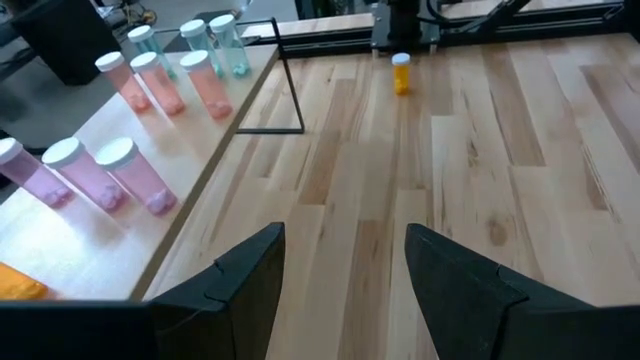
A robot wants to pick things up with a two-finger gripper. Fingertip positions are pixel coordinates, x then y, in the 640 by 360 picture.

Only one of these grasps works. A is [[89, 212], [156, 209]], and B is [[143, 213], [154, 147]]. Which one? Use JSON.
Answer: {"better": "B", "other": "slips"}

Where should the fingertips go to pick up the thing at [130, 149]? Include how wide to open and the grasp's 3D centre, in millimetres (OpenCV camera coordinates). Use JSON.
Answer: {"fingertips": [[109, 201], [169, 160]], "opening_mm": 48, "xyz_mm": [-131, -2, 233]}

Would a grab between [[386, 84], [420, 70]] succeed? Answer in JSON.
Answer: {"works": true}

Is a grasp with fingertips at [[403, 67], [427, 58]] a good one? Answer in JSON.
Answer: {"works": false, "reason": "finger_hits_object"}

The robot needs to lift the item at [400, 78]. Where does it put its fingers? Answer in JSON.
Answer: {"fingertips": [[387, 76], [415, 74]]}

